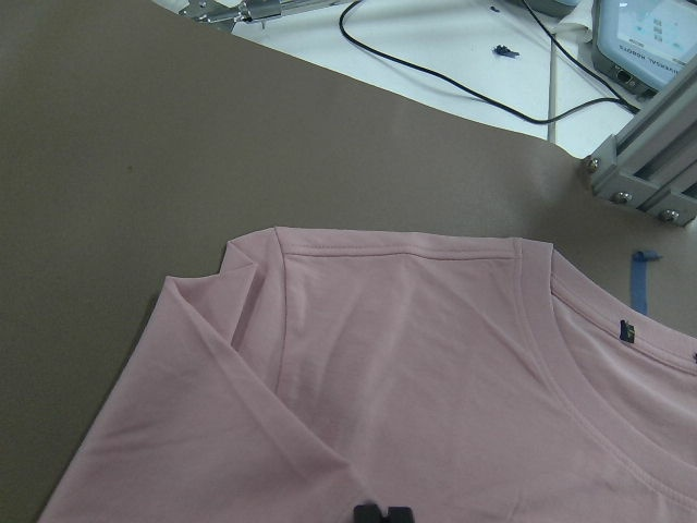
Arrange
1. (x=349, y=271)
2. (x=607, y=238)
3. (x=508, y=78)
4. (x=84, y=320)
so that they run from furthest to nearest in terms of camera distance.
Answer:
(x=508, y=78)
(x=607, y=238)
(x=349, y=271)
(x=84, y=320)

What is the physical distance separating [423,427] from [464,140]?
179 mm

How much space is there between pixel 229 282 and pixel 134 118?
0.349 ft

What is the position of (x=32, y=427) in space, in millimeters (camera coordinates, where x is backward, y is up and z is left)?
(-185, -60, 116)

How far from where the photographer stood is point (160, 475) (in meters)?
0.188

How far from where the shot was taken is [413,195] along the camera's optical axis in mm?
282

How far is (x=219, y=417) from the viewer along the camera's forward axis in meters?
0.202

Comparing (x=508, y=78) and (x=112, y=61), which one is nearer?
(x=112, y=61)

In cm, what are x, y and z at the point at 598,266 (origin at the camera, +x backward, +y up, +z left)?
(-28.9, -0.1, -14.2)

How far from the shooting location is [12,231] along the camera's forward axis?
0.219 metres

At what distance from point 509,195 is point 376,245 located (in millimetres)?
95

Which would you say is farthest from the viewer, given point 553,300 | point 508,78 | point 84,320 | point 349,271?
point 508,78

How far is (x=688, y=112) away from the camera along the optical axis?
25.4 centimetres

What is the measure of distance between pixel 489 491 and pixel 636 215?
0.201 meters

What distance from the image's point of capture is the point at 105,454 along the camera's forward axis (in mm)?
187

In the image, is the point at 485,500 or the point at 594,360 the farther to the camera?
the point at 594,360

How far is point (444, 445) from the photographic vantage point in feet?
0.717

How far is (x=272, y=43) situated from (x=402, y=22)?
0.151 m

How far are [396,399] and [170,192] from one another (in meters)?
0.145

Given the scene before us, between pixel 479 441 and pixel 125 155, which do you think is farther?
pixel 125 155

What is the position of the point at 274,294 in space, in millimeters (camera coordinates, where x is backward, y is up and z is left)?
(-234, -14, 34)

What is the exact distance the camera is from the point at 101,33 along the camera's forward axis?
0.935ft

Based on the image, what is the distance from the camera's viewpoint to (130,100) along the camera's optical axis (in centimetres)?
26.7
